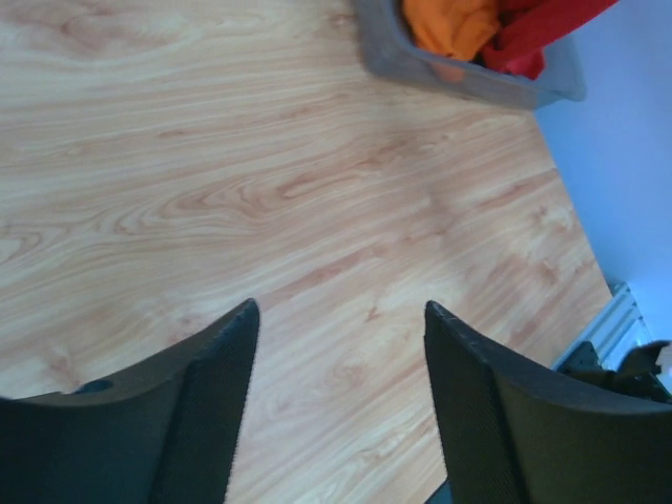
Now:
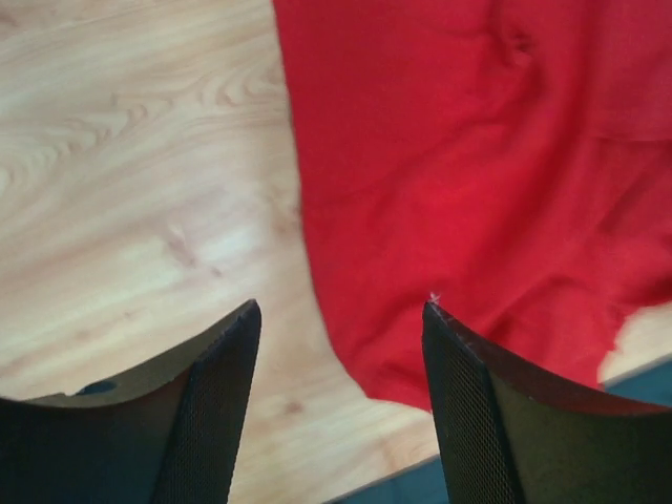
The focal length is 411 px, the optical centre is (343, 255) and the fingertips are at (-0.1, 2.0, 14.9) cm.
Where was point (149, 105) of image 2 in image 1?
[46, 233]
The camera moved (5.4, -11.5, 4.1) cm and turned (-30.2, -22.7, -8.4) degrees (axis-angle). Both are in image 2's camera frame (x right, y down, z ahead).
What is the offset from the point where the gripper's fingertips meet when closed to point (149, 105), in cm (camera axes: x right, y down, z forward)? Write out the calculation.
In image 1: (46, 233)
Lens distortion: small
Corrected for the turn = (46, 233) rotated by (30.2, 22.7, 8.4) degrees = (238, -23)
Shift in y = -23 - 105 = -128 px
Pixels from centre = -23 - 255 = -278 px
Depth = (focal length × move down - pixels from centre × move ahead) / shift = (411 × (-11.5) - (-278) × 4.1) / (-128) = (-4726.5 - (-1139.8)) / (-128) = -3586.7 / (-128) = 28.0 cm
Right of the camera = (x - centre x) × depth / focal length = (149 - 343) × 28.0 / 411 = -13.2 cm
Down from the camera = (y - centre y) × depth / focal length = (105 - 255) × 28.0 / 411 = -10.2 cm
Offset = (right, down, depth) - fingertips = (-13.2, -10.2, 28.0) - (-0.1, 2.0, 14.9) = (-13.1, -12.2, 13.1) cm
Between the fingers? no
